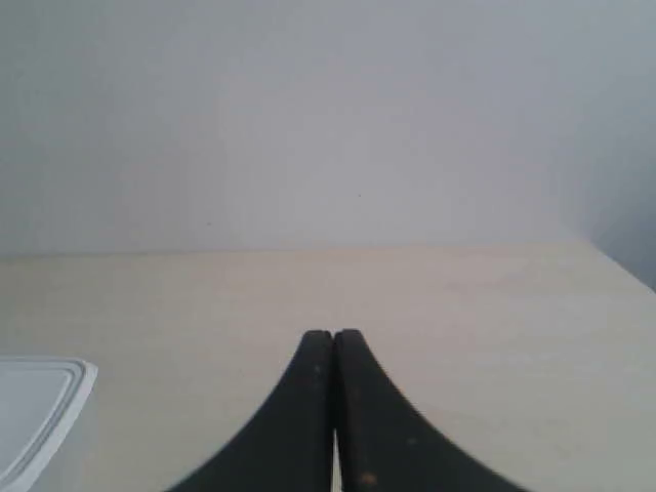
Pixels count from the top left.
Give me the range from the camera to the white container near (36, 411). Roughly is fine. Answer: 40 centimetres
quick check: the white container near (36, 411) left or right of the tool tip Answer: left
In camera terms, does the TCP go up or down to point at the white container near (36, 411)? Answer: down
